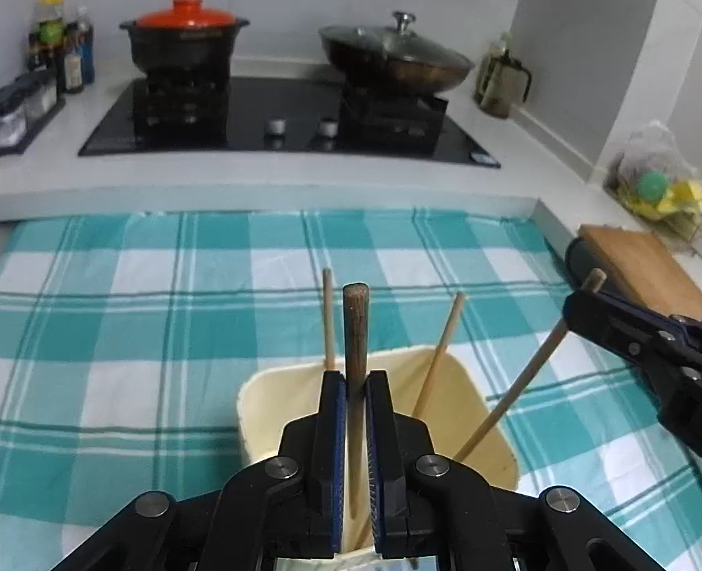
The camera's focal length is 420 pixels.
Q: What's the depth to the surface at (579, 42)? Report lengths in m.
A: 0.745 m.
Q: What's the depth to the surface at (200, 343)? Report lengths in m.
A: 0.403 m.
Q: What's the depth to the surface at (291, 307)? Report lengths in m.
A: 0.462 m.
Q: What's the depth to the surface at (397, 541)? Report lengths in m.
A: 0.066 m.
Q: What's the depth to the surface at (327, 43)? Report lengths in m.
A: 0.689 m.
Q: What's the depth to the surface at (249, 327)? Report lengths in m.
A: 0.430 m.
